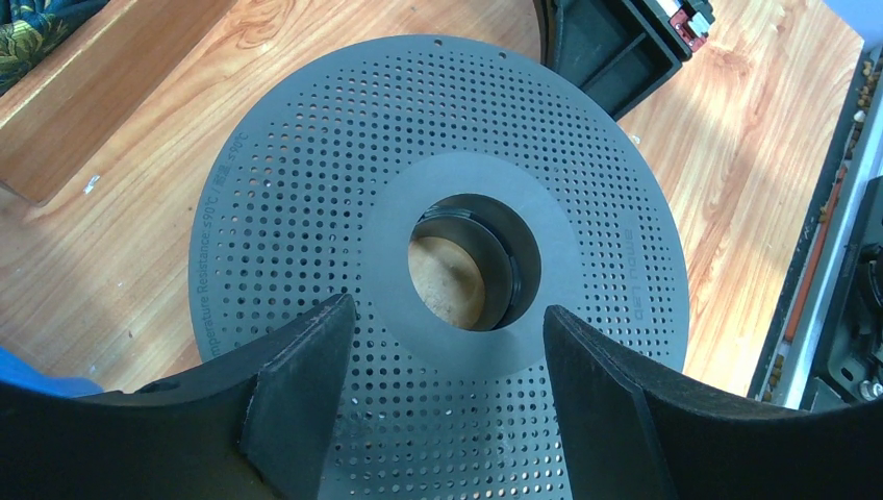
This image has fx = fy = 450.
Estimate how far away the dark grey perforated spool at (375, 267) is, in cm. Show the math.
True size: about 19.3 cm
Endpoints: (190, 267), (684, 267)
Size in pixels = 684 - 190 = 494 px
Depth = focal length * true size / size in pixels = 450 * 19.3 / 494 = 17.6 cm
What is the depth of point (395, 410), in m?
0.150
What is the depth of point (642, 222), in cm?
19.6
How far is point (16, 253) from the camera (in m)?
0.184
